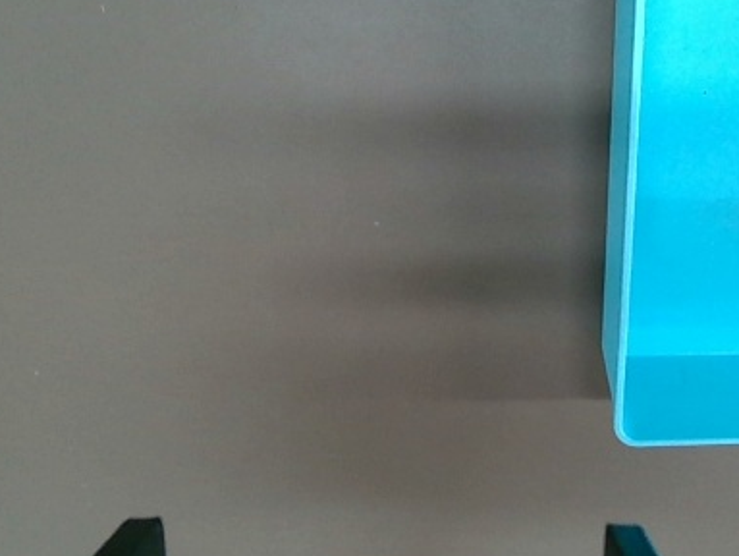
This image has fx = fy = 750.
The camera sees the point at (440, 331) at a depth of 527 mm.
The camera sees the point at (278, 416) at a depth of 566 mm.
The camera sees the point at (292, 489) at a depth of 588 mm.
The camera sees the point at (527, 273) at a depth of 505 mm.
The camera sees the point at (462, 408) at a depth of 546 mm.
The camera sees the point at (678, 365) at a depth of 495 mm.
